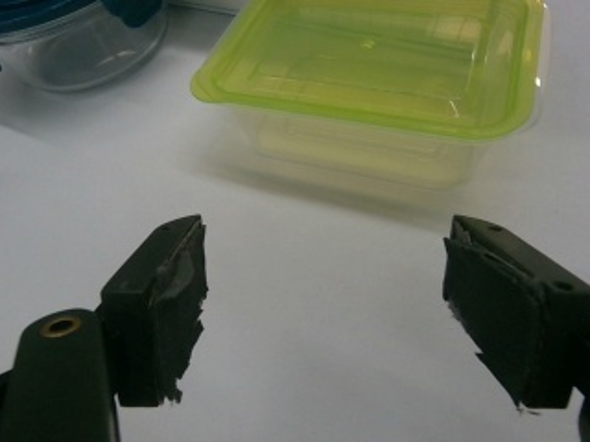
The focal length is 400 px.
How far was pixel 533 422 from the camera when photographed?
0.473ft

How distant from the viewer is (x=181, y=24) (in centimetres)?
32.1

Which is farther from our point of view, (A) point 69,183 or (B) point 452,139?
(A) point 69,183

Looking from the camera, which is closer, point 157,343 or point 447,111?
point 157,343

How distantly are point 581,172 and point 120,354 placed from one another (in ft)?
0.715

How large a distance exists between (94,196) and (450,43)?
0.235 metres

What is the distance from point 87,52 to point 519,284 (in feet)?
1.125

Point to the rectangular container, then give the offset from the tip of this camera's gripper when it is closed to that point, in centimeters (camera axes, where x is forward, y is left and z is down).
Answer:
[382,83], offset (13.5, -4.6, -9.1)

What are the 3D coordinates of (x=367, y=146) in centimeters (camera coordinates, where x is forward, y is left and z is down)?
(22.3, -4.0, -4.2)

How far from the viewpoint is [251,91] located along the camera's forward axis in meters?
0.196

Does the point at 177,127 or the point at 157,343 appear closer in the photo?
the point at 157,343

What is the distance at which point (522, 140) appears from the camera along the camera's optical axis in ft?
0.693

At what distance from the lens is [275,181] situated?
222 millimetres

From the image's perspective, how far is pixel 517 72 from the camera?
16.8 cm

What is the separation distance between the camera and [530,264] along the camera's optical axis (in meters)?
0.074

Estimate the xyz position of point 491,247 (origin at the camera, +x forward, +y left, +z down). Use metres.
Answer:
(0.084, -0.041, 0.006)

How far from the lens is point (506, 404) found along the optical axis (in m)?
0.149

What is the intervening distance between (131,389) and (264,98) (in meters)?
0.145
